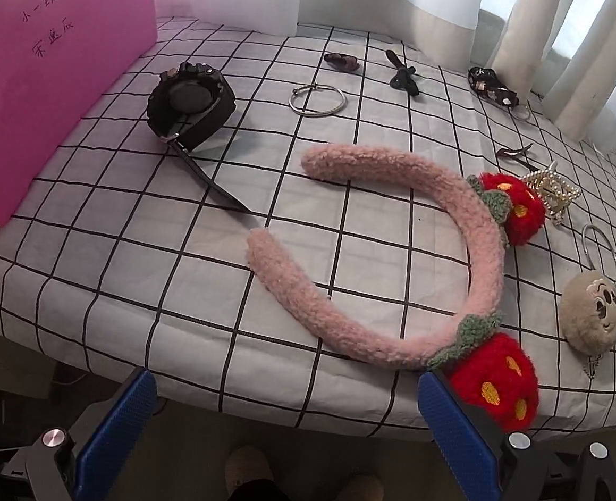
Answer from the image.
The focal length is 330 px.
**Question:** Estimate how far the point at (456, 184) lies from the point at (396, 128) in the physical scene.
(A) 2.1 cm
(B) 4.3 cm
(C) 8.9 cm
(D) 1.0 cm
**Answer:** C

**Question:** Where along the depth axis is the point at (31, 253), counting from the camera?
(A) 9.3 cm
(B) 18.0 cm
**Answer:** B

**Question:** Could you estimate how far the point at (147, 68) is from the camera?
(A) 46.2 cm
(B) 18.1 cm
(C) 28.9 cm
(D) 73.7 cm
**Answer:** C

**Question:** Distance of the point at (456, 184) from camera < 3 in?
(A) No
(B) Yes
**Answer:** A

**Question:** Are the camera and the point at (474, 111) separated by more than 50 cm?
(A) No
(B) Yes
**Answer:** A

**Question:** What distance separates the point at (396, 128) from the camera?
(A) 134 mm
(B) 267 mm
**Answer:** B

